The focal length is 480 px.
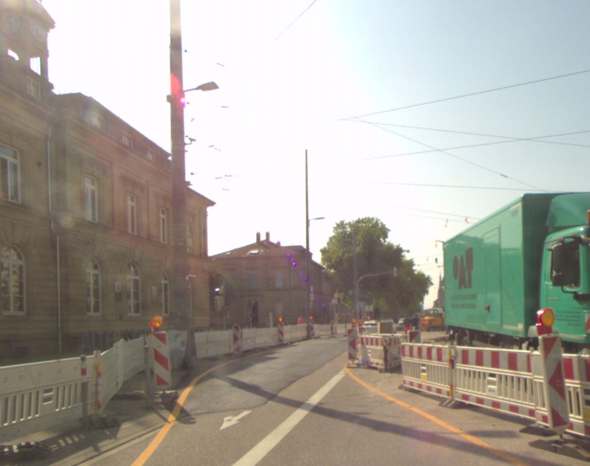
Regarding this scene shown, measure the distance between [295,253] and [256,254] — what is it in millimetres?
5268

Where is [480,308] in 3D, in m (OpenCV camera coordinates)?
(4.26, 1.68, 10.45)

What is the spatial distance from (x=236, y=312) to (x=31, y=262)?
1773 inches

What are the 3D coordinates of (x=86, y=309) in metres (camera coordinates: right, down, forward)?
(-9.27, 3.55, 22.41)

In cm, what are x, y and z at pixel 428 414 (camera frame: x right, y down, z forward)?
(228, 303, 754)

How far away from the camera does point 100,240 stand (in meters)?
24.0

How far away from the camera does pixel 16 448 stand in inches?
234

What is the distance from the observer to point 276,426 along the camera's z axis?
734cm

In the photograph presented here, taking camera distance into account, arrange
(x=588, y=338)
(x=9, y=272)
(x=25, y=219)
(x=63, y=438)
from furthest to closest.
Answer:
(x=9, y=272) → (x=25, y=219) → (x=63, y=438) → (x=588, y=338)

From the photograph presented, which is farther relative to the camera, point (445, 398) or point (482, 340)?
point (482, 340)

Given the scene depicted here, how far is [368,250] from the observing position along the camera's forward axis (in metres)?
70.1

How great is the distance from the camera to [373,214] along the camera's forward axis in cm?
7710

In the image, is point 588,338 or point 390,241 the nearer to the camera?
point 588,338

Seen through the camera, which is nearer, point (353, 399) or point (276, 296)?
point (353, 399)

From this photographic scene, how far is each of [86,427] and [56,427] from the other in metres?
0.53

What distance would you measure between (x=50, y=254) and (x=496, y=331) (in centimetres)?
1942

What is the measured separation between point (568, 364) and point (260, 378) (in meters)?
8.46

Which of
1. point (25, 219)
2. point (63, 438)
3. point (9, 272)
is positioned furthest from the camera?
point (9, 272)

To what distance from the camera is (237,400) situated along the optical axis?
967cm

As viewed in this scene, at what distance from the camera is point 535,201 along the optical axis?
26.8 ft

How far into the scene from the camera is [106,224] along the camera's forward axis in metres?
24.9

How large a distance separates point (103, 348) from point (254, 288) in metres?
42.0

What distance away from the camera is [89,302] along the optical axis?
2387cm
